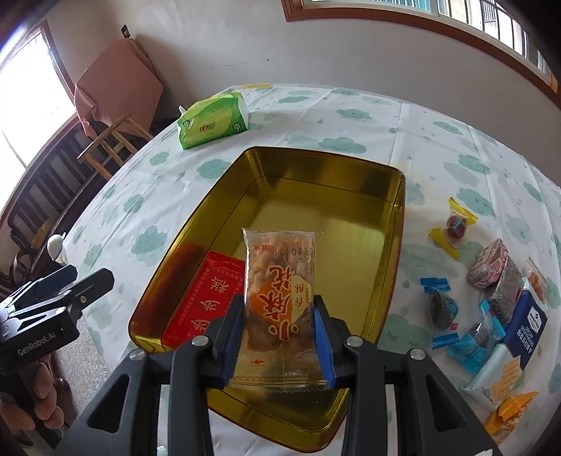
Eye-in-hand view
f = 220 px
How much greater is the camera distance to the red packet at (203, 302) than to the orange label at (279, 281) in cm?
6.5 cm
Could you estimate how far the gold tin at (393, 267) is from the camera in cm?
13.1 cm
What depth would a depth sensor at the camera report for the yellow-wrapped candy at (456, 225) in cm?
15.8 cm
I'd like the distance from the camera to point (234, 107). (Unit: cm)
31.6 cm
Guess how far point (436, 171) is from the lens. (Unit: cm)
22.5 cm
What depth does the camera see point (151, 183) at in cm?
33.5 cm
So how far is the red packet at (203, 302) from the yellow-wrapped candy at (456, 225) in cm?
25.4 cm
